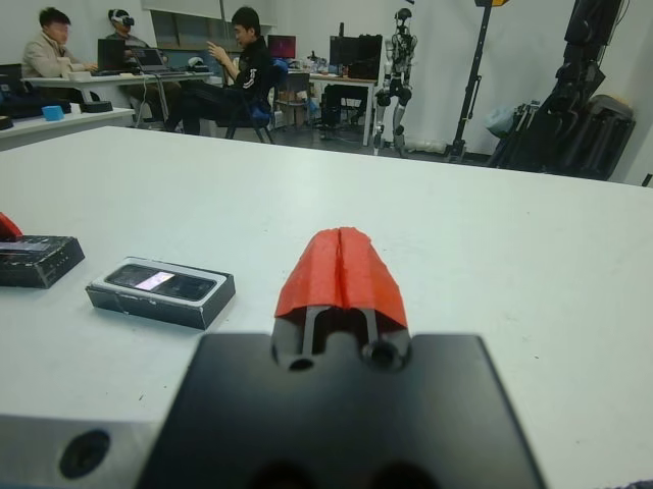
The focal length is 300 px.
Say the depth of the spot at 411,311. 26.7 centimetres
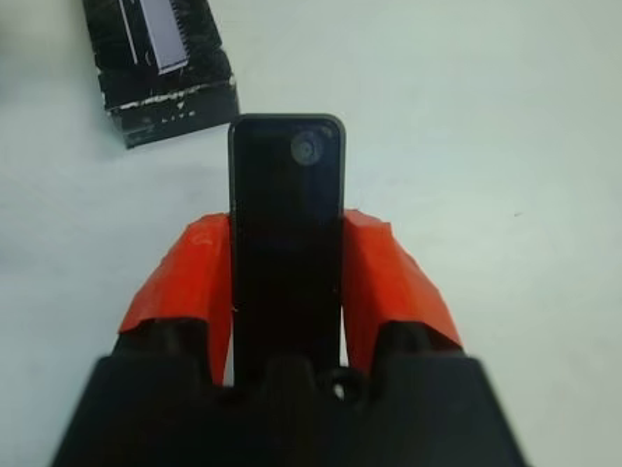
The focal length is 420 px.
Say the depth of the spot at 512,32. 22.2 centimetres
